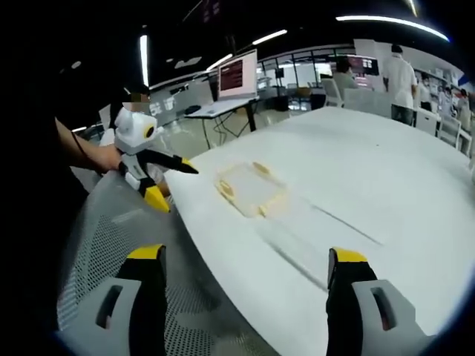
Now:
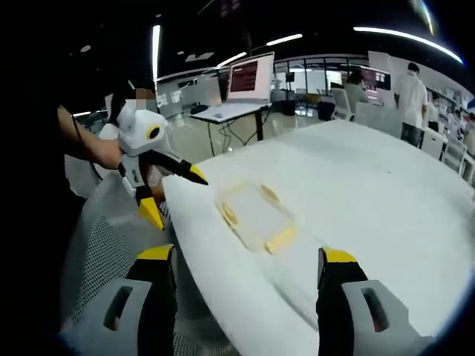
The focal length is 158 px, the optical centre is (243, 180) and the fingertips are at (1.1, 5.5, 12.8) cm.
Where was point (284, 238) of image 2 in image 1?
[277, 203]
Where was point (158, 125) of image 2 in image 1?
[153, 125]
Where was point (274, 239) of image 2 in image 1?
[268, 205]
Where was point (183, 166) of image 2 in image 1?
[175, 160]
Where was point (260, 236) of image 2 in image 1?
[255, 205]
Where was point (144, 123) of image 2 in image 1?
[140, 124]
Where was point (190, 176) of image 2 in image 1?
[183, 168]
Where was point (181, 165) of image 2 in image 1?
[173, 159]
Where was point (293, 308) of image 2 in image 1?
[291, 262]
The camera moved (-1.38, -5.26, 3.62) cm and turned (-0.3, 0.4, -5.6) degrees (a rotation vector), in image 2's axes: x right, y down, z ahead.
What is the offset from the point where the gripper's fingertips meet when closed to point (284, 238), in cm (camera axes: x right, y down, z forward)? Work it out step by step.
Match in image 1: (277, 203)
Lens distortion: too large to triangulate
Estimated depth ≈ 25.4 cm
Right of the camera ≈ 7.1 cm
Down from the camera ≈ 10.0 cm
From the fingertips = (right, down, depth) − fingertips = (7.1, 10.0, 25.4) − (1.1, 5.5, 12.8) = (6.0, 4.5, 12.6) cm
Between the fingers? no
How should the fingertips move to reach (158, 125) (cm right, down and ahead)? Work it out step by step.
Match in image 1: (153, 125)
Lens distortion: too large to triangulate
Estimated depth ≈ 21.1 cm
Right of the camera ≈ -13.4 cm
Down from the camera ≈ -8.6 cm
From the fingertips = (right, down, depth) − fingertips = (-13.4, -8.6, 21.1) − (1.1, 5.5, 12.8) = (-14.5, -14.1, 8.3) cm
Between the fingers? no
